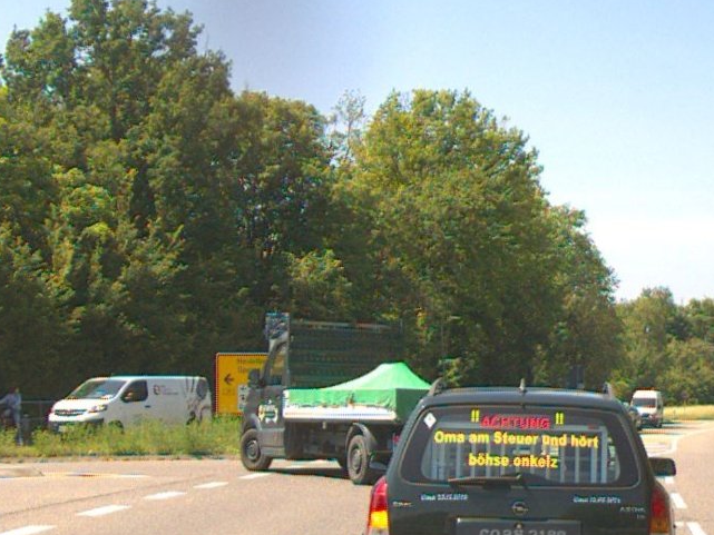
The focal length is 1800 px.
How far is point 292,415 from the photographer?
28.9 m

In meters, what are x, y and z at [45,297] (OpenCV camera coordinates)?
(-9.29, 0.91, 55.69)

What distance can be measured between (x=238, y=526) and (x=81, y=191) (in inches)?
1718

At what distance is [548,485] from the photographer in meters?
8.62

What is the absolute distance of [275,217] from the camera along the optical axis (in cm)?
7879

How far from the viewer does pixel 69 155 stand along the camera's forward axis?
6344 centimetres

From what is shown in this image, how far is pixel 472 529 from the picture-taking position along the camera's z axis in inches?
340

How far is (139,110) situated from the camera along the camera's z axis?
72225mm

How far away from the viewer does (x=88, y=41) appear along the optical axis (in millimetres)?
69085

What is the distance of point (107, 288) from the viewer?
5830 centimetres

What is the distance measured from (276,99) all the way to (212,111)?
1122 cm

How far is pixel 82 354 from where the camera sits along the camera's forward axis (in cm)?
5835

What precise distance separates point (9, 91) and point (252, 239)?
16.3 meters

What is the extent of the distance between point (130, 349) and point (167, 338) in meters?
2.14

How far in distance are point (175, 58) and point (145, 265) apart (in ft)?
33.9

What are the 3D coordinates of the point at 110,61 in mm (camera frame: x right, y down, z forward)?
(-8907, -7176, 68032)

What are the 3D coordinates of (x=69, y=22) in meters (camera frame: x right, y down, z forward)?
(-10.52, -8.59, 68.95)

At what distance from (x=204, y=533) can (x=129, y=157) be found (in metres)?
47.9
